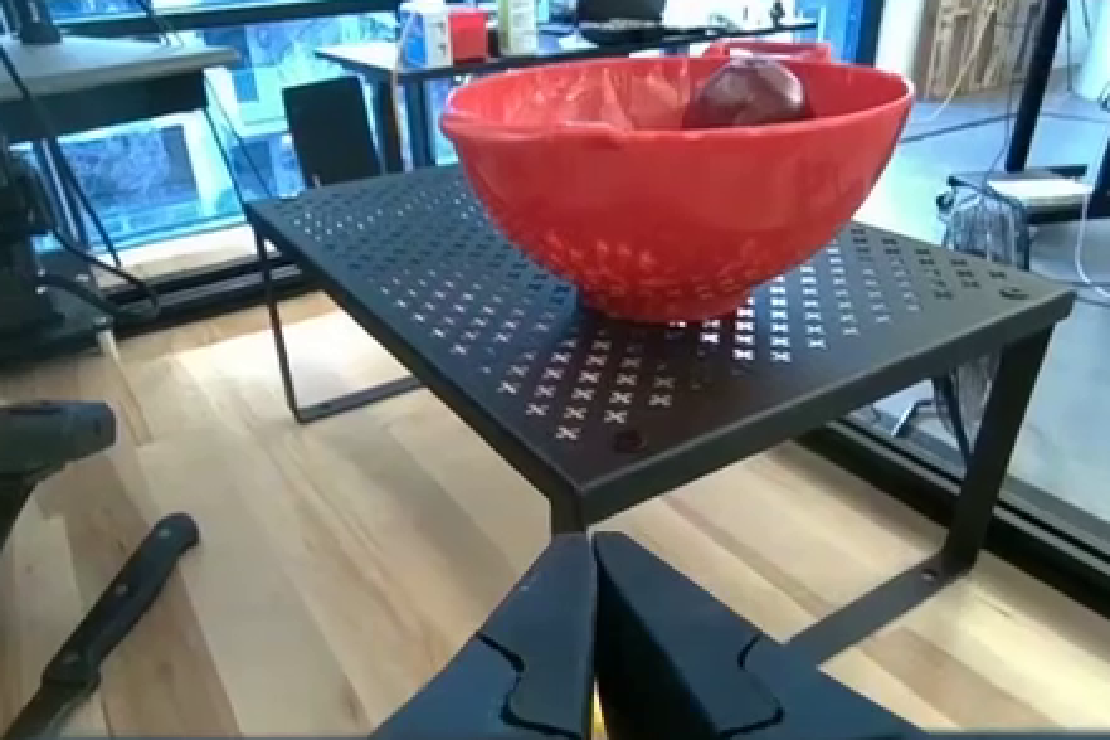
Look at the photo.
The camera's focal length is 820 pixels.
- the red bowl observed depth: 22.4cm
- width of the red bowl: 11.6cm
